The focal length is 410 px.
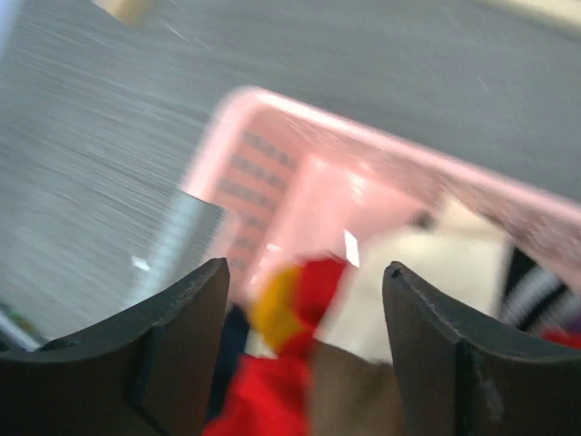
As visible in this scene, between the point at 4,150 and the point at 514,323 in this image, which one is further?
the point at 4,150

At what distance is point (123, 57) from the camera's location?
388 mm

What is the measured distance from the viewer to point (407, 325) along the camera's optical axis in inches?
4.23

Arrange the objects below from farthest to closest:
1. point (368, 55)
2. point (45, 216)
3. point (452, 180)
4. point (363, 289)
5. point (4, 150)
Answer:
point (4, 150) → point (45, 216) → point (368, 55) → point (363, 289) → point (452, 180)

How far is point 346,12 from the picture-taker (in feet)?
0.968

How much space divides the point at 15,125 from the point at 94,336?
45.4 centimetres

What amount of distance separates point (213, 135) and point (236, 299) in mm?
113

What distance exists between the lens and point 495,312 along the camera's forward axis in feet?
0.596

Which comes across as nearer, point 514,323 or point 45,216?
point 514,323

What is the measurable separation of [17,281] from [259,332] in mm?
285

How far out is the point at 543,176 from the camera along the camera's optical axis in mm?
224

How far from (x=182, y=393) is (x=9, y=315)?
389 mm

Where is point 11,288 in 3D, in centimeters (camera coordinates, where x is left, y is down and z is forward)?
(26.5, 6.7, 40.3)

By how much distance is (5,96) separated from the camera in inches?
18.12

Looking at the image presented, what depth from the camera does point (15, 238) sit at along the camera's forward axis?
0.413 metres

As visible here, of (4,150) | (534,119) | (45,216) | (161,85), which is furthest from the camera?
(4,150)

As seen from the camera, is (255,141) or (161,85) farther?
(161,85)

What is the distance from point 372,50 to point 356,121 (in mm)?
52

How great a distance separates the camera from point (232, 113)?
0.219 metres

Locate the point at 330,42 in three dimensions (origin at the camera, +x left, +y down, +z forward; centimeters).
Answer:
(-2.9, -12.6, 29.7)

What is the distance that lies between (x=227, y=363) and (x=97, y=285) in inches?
6.67

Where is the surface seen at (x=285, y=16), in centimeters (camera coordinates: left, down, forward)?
(0.4, -15.5, 31.8)

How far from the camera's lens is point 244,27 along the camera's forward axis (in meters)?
0.333
